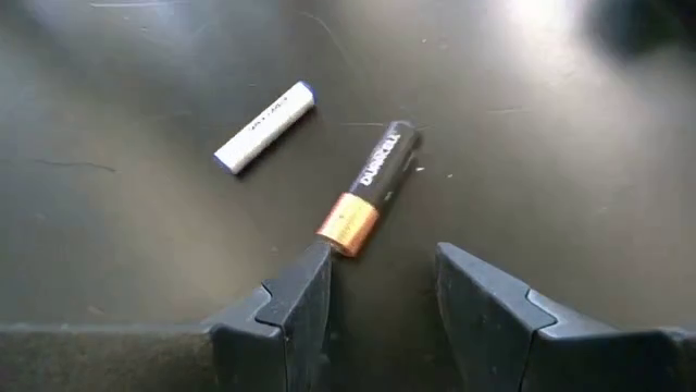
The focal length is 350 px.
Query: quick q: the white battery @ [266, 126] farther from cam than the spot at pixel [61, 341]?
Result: Yes
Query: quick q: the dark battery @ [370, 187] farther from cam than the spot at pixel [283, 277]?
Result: Yes
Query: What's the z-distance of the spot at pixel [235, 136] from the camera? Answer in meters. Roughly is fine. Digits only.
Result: 0.13
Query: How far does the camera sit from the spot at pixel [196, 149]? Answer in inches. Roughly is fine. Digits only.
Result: 5
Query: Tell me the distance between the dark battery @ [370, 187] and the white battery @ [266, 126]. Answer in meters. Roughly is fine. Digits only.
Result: 0.04
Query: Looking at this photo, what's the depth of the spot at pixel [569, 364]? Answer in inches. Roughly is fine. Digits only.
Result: 2
